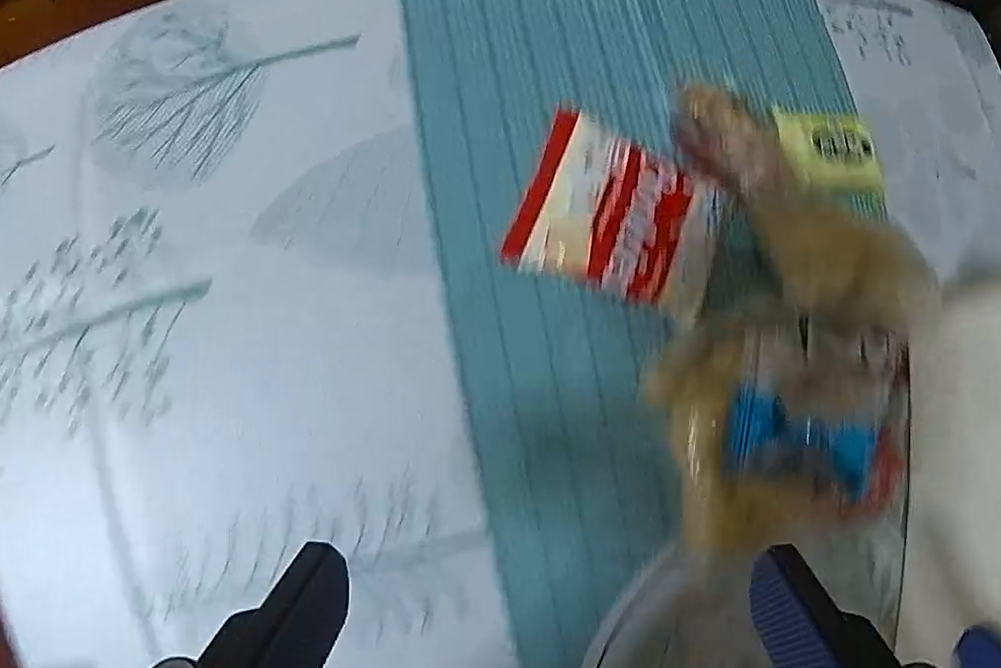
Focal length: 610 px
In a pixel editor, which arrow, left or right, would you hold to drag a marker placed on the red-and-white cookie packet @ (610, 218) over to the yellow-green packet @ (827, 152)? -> Right
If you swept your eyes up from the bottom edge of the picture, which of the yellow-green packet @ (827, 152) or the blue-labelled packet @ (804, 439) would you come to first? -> The blue-labelled packet
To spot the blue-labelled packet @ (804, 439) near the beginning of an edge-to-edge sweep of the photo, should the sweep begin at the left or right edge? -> Right
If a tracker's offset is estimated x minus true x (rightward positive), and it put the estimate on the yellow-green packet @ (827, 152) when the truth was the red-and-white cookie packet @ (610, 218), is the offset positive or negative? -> Positive
